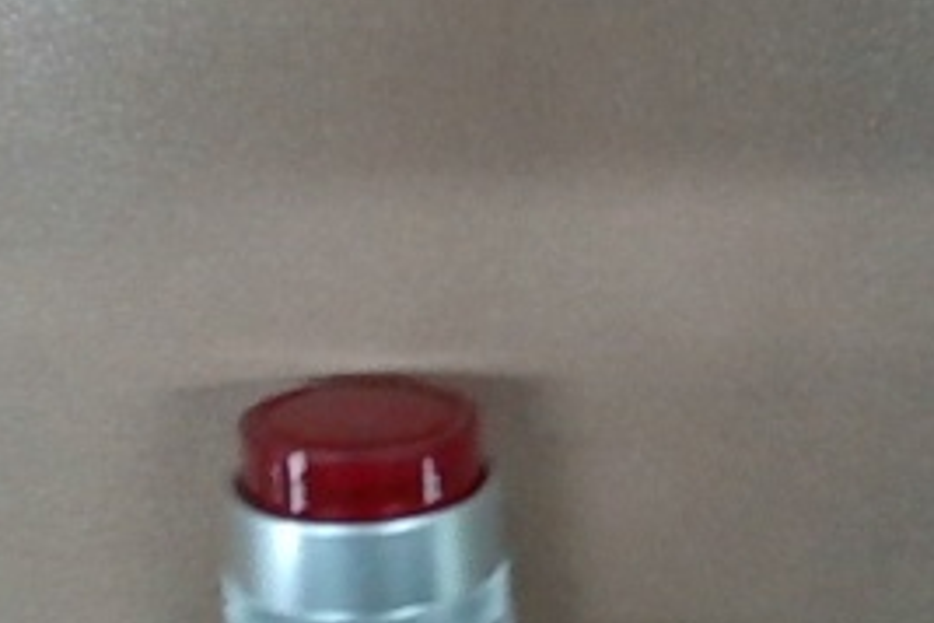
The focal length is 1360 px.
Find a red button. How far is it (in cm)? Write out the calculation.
Pixel: (344, 449)
Opposite edges: (243, 448), (480, 448)
Apparent size = 480 - 243 = 237 px
Physical size ≈ 2.3 cm
Distance = focal length · physical size / apparent size = 1360 · 2.3 / 237 = 13.2 cm
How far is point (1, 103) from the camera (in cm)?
13.7
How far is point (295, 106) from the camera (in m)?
0.137
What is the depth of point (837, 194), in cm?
14.0
